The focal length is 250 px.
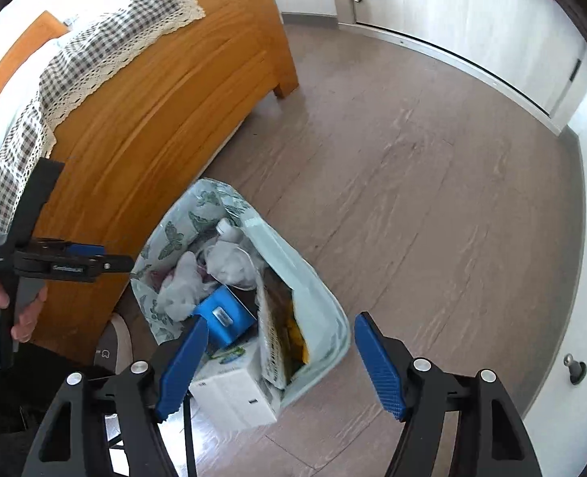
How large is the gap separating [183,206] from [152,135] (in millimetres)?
199

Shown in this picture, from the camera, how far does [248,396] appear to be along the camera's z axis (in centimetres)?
20.4

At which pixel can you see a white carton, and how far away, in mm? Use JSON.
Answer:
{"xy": [236, 392], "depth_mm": 204}

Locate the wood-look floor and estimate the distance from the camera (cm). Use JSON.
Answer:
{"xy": [424, 179], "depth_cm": 47.7}

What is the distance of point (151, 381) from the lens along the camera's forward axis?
66mm

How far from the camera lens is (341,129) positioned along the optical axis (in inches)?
22.15

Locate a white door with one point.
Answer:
[465, 30]

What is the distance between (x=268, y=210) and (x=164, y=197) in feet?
0.78

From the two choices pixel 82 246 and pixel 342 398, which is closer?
pixel 82 246

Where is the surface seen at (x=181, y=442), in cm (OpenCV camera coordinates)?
(-27.5, 50.5, 41.0)

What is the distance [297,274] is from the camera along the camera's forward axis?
24.3 centimetres

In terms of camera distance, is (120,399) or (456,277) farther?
(456,277)

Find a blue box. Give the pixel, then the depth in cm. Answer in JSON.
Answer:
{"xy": [223, 315], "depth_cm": 28.5}

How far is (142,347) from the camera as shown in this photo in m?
0.50

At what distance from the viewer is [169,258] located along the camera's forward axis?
0.34 m

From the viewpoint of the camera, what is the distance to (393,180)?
0.49 m

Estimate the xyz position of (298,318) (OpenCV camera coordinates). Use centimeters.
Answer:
(0.5, 7.4, 22.1)

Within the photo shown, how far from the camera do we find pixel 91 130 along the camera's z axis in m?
0.26

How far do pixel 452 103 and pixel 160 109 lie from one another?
0.72 metres

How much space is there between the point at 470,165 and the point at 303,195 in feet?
1.36

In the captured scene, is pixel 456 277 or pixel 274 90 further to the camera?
pixel 274 90
